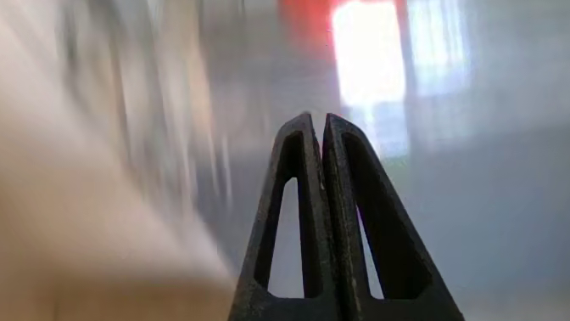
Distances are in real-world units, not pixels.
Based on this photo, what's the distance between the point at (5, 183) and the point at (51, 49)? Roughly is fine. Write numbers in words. Ten inches.
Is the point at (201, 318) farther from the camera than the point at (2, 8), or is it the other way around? The point at (201, 318).
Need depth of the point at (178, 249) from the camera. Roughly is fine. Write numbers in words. Thirty-five inches.
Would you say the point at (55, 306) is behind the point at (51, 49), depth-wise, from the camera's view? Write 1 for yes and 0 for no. 1
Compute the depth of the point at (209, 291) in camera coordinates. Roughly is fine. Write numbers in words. Forty-two inches.
